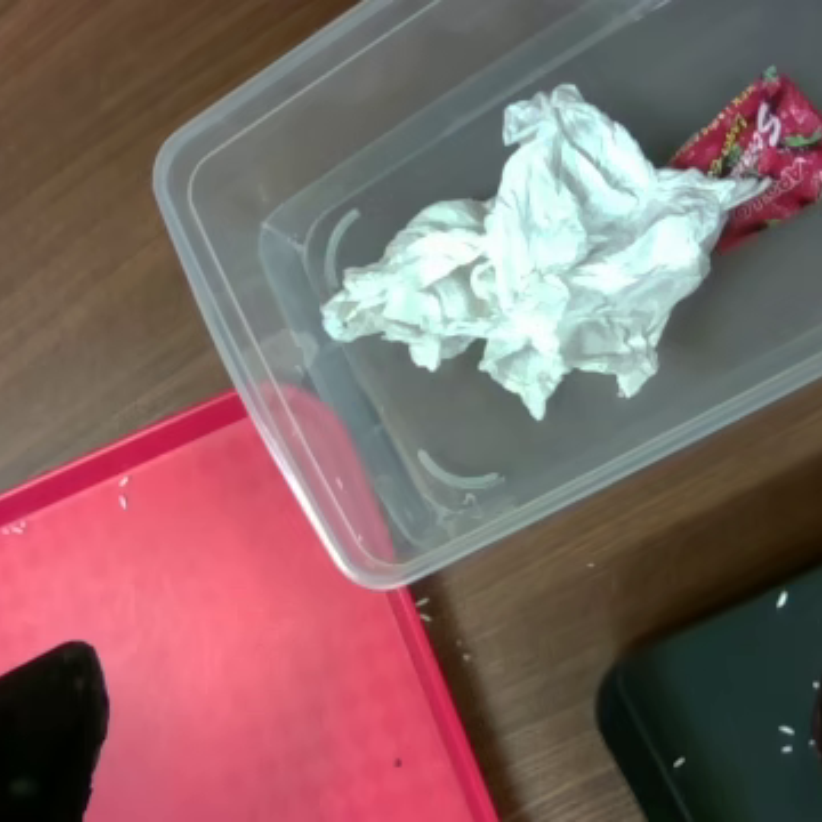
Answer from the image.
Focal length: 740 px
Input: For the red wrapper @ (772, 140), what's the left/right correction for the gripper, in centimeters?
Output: 12.9 cm to the right
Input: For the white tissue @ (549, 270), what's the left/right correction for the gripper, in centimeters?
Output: 3.5 cm to the right
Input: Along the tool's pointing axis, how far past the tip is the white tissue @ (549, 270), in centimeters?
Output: 22.9 cm
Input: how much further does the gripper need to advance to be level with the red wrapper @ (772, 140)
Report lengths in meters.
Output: 0.255 m
